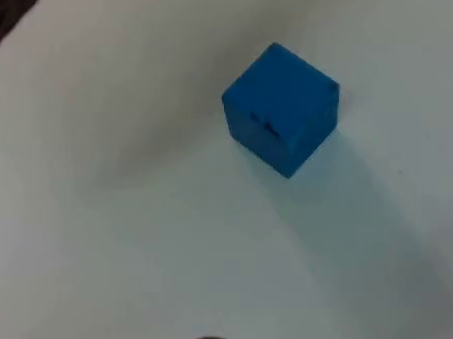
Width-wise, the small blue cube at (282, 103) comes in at 64 mm.
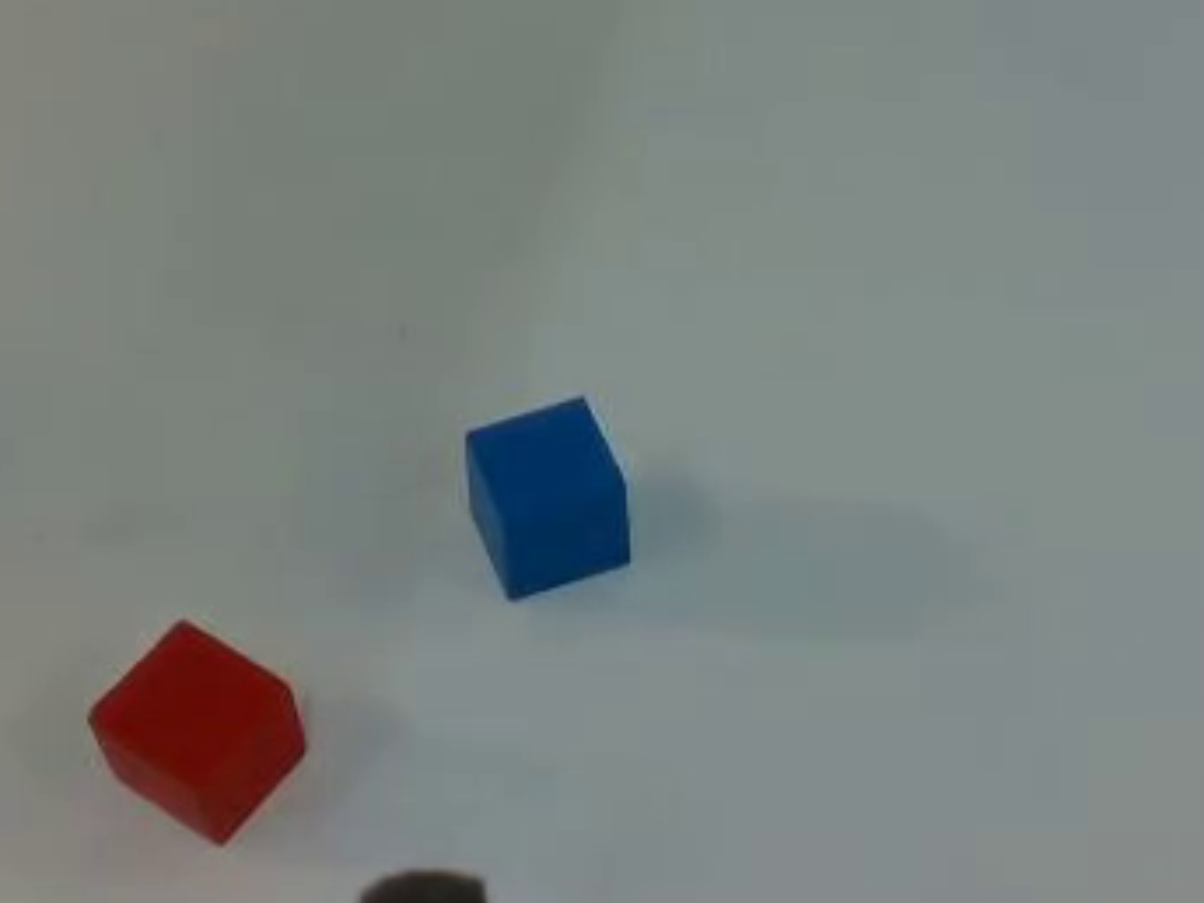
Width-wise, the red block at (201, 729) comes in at 38 mm.
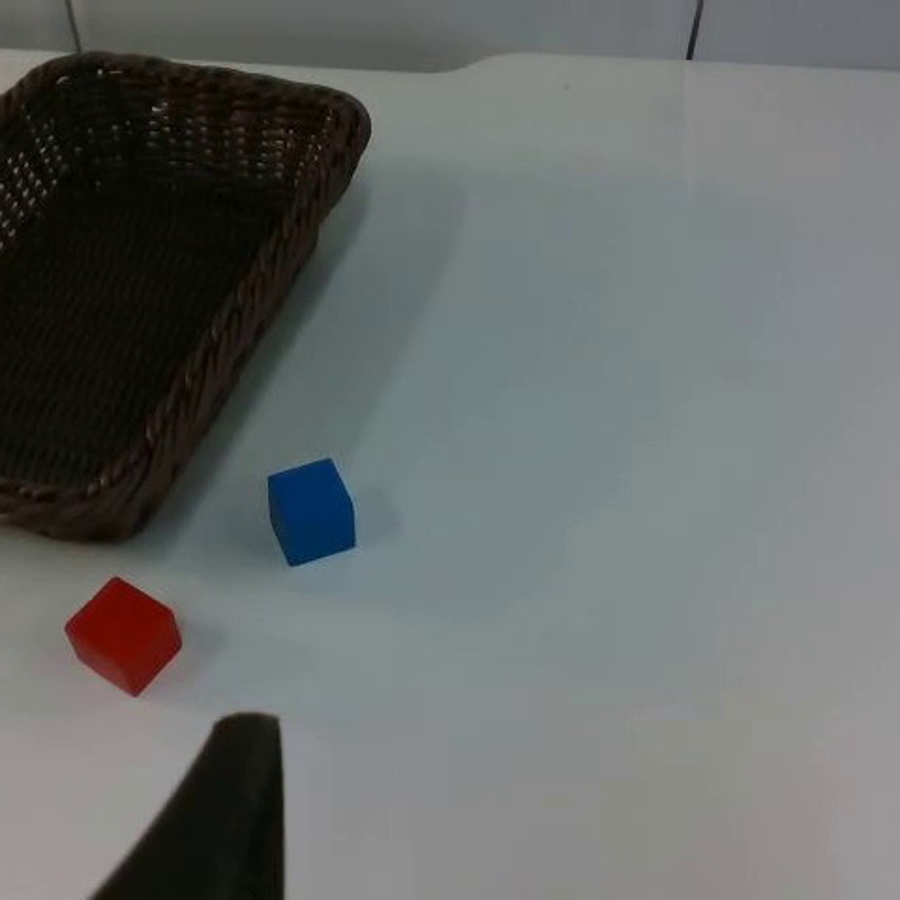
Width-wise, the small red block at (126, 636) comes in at 38 mm.
